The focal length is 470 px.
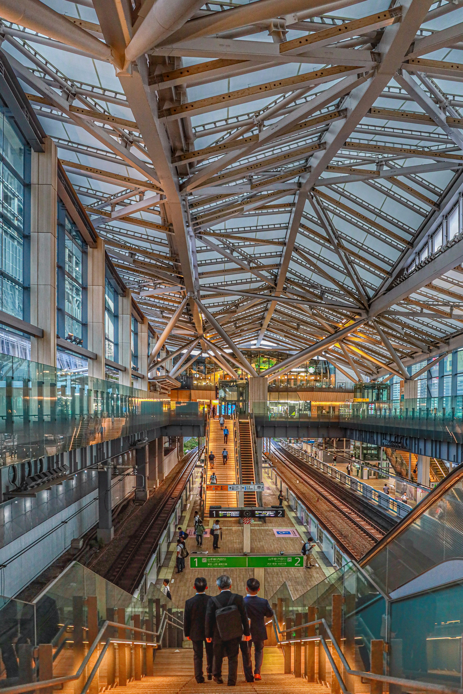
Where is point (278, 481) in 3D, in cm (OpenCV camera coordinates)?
(385, 1089, 3838)

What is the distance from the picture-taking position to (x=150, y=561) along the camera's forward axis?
662 inches

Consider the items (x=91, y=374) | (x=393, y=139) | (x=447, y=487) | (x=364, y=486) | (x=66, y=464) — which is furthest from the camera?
(x=364, y=486)

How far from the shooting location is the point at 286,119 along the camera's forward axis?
12344mm

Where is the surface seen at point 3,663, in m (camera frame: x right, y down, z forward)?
(-1.50, 2.08, 3.12)

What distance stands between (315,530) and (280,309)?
26459mm

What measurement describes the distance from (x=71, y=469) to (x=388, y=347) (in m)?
28.9

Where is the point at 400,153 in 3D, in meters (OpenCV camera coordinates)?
(5.64, -6.46, 15.82)

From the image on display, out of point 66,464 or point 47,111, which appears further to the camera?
point 47,111

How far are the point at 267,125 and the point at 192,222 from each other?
6.23 meters

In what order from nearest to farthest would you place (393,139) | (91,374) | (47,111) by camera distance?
(47,111)
(393,139)
(91,374)

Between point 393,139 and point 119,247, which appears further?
point 119,247

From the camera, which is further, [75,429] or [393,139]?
[393,139]

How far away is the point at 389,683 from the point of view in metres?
3.52

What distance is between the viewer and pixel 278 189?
63.6 ft

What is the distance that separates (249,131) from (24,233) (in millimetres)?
7460

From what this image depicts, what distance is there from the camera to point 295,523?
25969 millimetres

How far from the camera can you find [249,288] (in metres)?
35.8

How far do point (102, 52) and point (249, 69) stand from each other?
3403mm

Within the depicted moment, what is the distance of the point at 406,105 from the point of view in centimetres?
1555

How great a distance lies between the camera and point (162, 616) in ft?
33.6

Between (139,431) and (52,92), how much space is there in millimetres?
13601

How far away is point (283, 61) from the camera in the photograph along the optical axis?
912 centimetres
